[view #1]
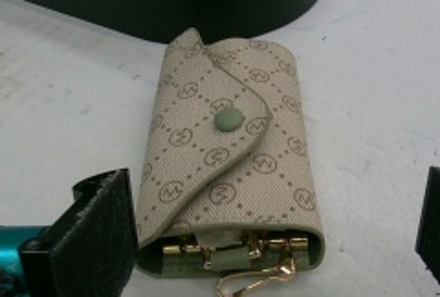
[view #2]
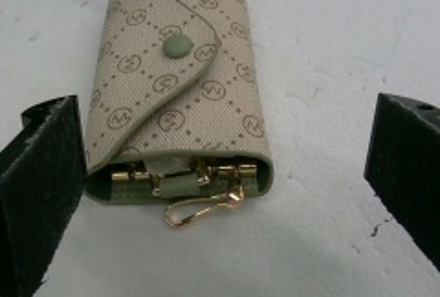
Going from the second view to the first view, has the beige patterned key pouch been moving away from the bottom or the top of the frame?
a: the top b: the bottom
a
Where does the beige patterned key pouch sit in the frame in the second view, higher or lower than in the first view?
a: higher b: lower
a
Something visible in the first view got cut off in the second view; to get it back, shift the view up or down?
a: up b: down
a
